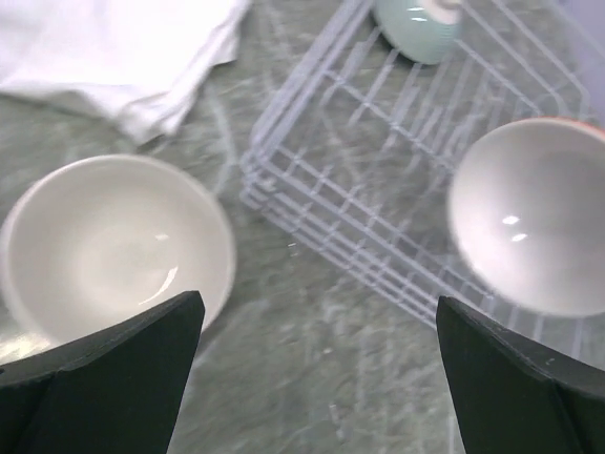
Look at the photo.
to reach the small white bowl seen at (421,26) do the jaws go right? yes
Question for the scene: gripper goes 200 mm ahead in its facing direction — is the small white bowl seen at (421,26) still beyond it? yes
